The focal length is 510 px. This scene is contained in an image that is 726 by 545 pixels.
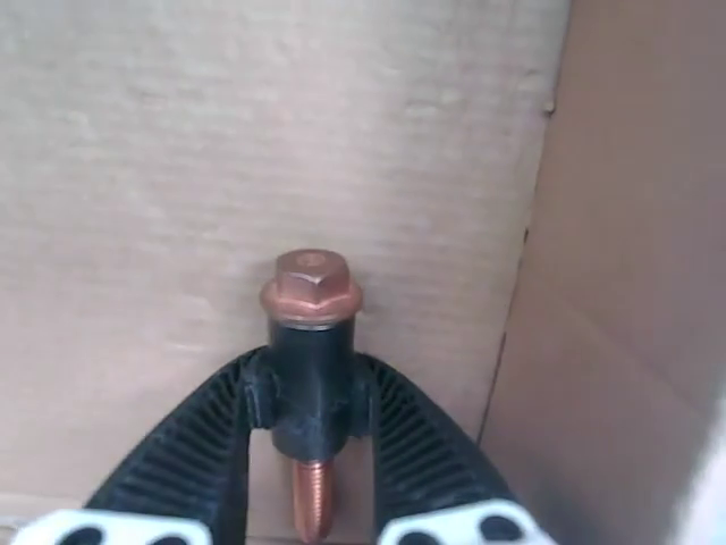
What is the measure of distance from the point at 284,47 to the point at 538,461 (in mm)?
105

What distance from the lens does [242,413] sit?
0.103m

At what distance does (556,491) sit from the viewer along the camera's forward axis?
0.330 ft

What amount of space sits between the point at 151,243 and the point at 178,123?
30 mm

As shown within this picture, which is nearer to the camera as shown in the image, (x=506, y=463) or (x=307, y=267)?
(x=307, y=267)

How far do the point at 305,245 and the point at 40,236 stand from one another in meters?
0.066

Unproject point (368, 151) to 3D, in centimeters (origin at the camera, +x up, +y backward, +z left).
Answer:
(2.7, -12.1, -0.3)

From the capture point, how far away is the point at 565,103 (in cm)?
11.1

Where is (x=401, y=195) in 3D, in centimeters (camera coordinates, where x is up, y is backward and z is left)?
(1.7, -12.4, -1.1)

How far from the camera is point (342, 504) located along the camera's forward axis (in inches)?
5.98

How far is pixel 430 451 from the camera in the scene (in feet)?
0.301

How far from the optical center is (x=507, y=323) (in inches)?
5.16

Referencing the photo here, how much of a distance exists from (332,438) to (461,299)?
46 mm

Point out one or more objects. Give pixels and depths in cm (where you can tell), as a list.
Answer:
- cardboard box [613, 284]
- black sleeve [310, 392]: 11.0 cm

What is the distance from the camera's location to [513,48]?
114mm

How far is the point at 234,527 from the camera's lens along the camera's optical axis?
0.087 metres

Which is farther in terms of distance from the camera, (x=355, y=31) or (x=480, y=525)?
(x=355, y=31)
